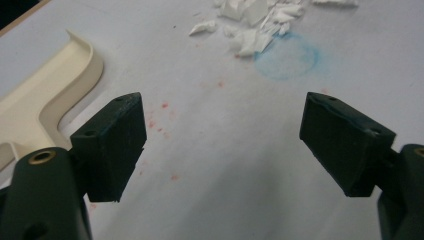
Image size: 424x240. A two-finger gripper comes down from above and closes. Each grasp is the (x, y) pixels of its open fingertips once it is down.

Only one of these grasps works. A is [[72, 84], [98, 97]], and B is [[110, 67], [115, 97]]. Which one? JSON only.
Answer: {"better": "A", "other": "misses"}

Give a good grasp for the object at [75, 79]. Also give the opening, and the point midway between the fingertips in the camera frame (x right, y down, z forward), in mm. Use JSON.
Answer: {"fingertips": [[78, 67], [113, 47]], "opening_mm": 41, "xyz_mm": [-117, -63, 217]}

